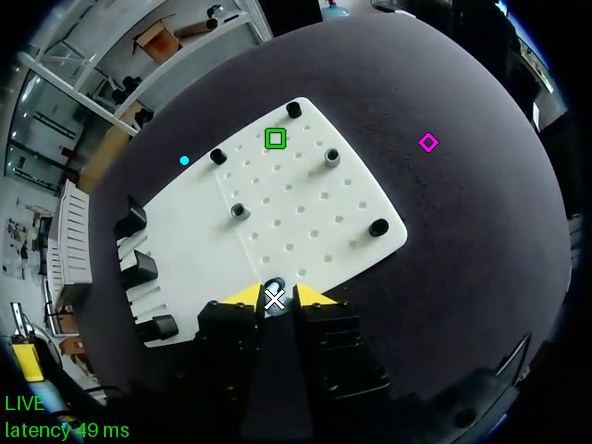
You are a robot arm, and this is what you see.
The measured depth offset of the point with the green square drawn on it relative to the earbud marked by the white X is 6.5 centimeters.
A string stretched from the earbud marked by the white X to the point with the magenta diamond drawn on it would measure 17.6 centimeters.
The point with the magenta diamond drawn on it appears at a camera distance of 13.1 centimeters.
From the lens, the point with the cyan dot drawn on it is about 19.7 centimeters away.
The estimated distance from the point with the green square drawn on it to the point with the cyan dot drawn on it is 11.1 centimeters.
